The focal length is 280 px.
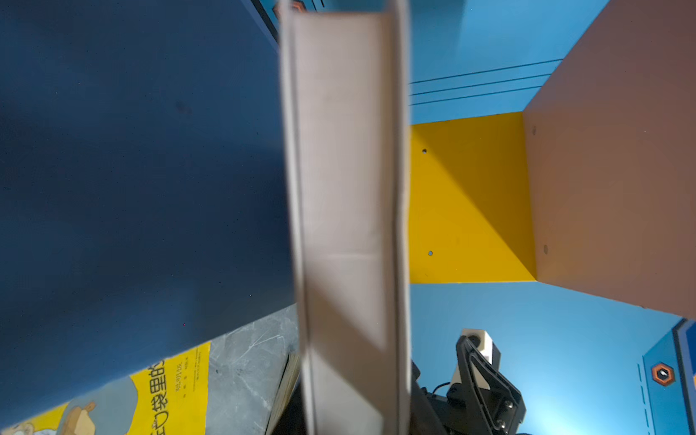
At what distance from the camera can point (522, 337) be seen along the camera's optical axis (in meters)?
0.669

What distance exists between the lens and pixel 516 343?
2.199ft

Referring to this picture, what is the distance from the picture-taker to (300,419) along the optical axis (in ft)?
0.235

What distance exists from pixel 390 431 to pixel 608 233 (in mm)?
237

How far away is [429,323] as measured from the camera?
726 millimetres

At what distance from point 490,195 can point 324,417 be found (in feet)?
1.153

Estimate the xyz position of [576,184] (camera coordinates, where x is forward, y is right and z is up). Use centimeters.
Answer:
(24.7, 20.5, 2.8)

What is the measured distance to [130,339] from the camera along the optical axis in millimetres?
109

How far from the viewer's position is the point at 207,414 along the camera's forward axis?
0.336 metres

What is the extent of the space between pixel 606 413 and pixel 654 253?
0.711 m

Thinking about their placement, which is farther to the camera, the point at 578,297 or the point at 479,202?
the point at 578,297

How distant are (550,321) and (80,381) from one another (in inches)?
32.74

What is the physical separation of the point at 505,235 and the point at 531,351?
1.610 ft

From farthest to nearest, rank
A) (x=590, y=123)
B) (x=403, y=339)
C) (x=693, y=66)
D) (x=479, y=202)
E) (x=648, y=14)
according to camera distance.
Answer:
(x=479, y=202), (x=590, y=123), (x=648, y=14), (x=693, y=66), (x=403, y=339)

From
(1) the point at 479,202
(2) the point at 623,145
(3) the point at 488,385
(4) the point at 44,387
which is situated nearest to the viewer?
(4) the point at 44,387

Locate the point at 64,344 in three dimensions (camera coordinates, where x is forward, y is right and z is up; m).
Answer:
(0.089, -0.087, -0.037)

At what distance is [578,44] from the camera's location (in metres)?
0.234

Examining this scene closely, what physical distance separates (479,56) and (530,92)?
174mm

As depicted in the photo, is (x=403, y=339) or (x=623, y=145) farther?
(x=623, y=145)

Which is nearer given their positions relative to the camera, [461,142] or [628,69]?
[628,69]

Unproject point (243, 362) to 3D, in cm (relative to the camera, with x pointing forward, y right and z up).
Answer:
(41.0, -15.0, -19.7)

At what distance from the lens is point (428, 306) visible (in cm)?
73.4

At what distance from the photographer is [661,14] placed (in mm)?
157
